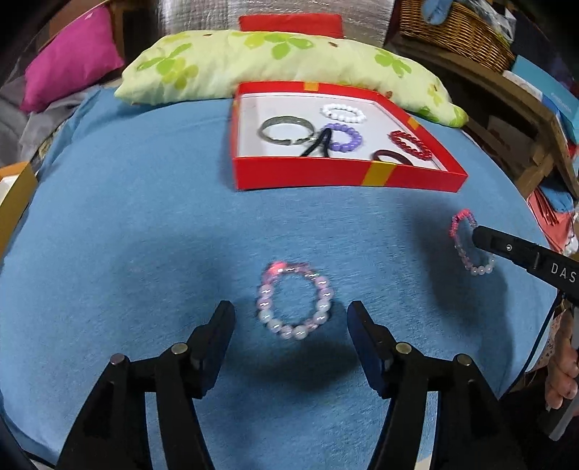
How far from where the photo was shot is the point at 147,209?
15.7 cm

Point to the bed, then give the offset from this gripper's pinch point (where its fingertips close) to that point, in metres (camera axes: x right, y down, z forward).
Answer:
(127, 235), offset (-0.128, -0.044, 0.011)

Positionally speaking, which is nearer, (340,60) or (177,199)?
(177,199)

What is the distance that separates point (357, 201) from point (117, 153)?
298mm

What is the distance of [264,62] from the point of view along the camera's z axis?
0.874ft

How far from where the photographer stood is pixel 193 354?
70mm

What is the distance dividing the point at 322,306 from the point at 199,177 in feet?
0.49

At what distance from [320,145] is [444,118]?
0.41 meters

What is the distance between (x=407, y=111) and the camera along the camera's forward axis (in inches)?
14.52

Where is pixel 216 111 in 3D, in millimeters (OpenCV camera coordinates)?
(-107, -199, 269)

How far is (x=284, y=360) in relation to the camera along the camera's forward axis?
10.9 cm

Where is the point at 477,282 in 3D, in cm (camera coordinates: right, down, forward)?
(16.6, 3.1, 14.3)

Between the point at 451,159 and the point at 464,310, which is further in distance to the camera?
the point at 451,159

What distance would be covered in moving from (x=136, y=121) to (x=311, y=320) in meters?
0.40

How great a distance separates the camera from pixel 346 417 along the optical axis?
9.4cm

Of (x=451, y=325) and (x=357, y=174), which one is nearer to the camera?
(x=451, y=325)

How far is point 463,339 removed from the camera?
11.6 cm

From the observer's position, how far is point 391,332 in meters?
0.12
